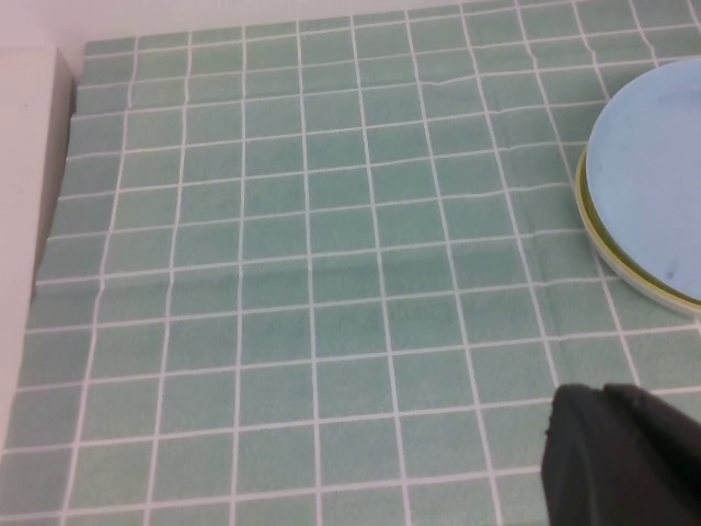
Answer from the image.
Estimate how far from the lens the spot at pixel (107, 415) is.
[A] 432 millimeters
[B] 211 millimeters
[A] 432 millimeters
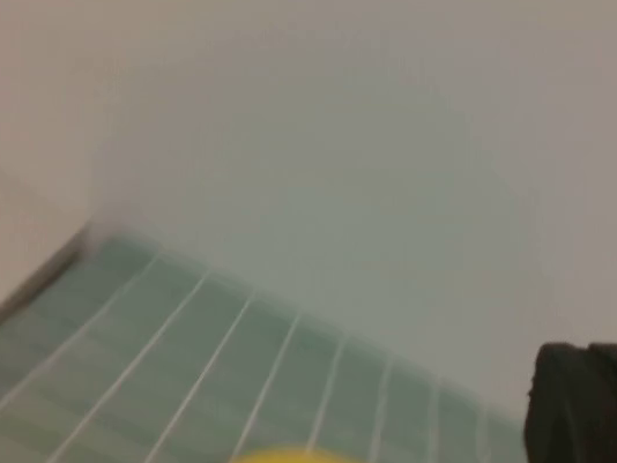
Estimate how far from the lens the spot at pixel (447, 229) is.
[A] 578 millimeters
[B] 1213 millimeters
[A] 578 millimeters
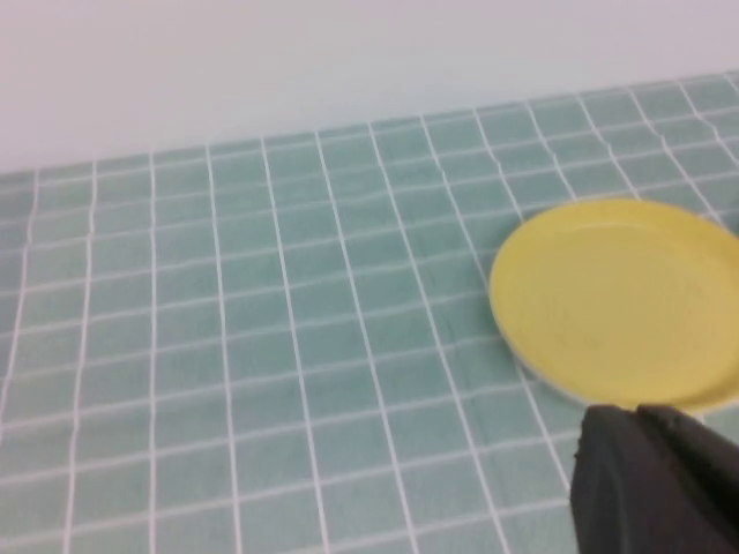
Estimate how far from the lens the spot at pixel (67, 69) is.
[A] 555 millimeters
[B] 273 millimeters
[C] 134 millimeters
[A] 555 millimeters
